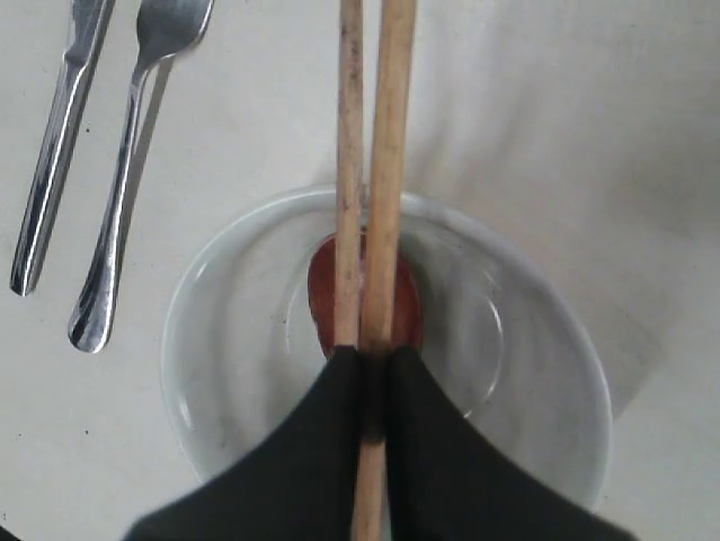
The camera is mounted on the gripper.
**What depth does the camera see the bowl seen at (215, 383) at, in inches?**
7.3 inches

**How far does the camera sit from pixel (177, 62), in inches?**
7.8 inches

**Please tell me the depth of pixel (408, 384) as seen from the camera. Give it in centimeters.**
10.0 centimeters

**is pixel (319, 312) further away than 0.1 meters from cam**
yes

